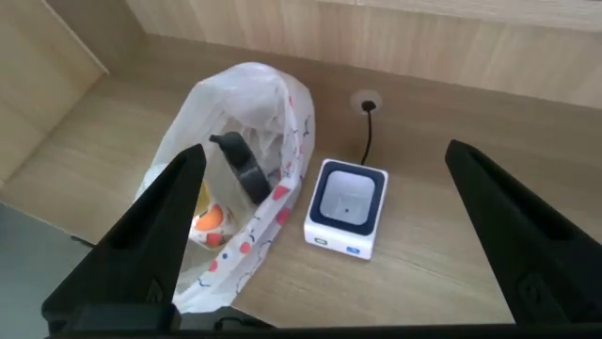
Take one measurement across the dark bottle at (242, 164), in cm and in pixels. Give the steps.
Physical size ≈ 3.3 cm
Opposite edges: (233, 171), (254, 156)
Size in pixels = √((254 - 233)² + (171 - 156)²) = 26 px
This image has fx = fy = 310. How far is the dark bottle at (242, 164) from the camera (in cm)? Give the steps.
Depth = focal length · physical size / size in pixels = 310 · 3.3 / 26 = 39.3 cm
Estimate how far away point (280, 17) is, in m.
0.571
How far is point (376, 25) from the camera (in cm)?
51.5
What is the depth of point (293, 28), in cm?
58.0
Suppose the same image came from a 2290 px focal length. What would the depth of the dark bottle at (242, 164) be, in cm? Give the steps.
Depth = focal length · physical size / size in pixels = 2290 · 3.3 / 26 = 290.7 cm
